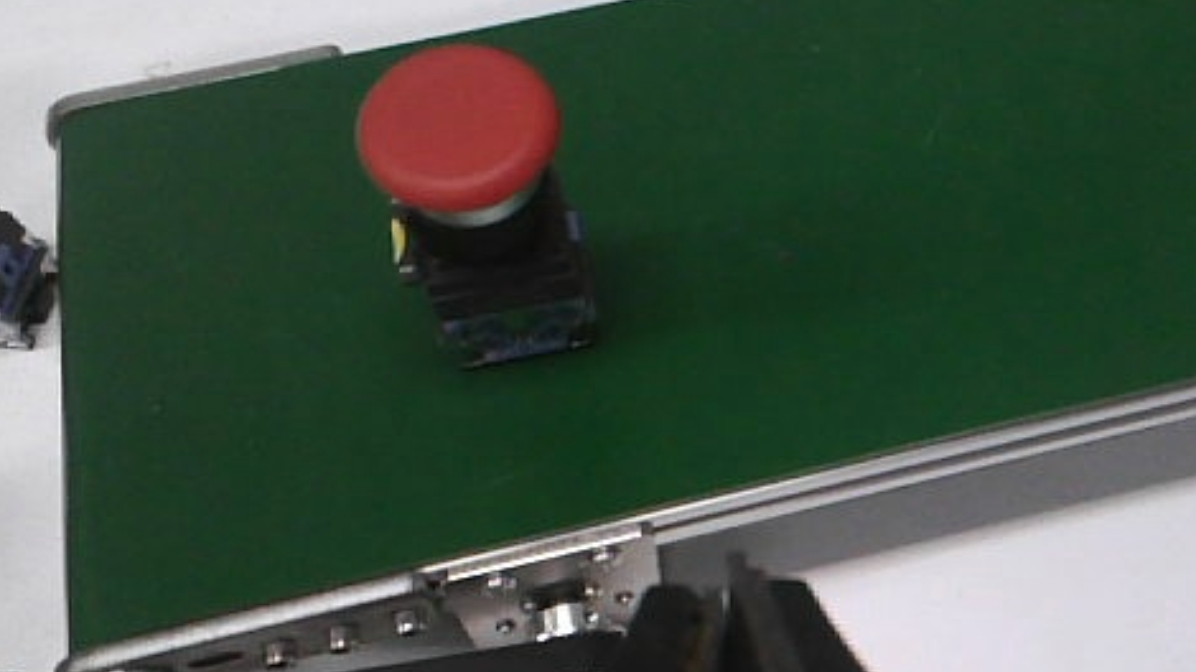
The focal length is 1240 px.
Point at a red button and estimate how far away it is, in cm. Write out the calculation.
Position in the image: (459, 118)
Endpoints: (357, 129), (558, 129)
Size in pixels = 558 − 357 = 201 px
Physical size ≈ 3.7 cm
Distance from the camera = focal length × physical size ÷ size in pixels = 1240 × 3.7 ÷ 201 = 22.8 cm
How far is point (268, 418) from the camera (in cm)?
29.2
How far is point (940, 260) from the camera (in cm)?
30.7
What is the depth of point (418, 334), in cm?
30.1
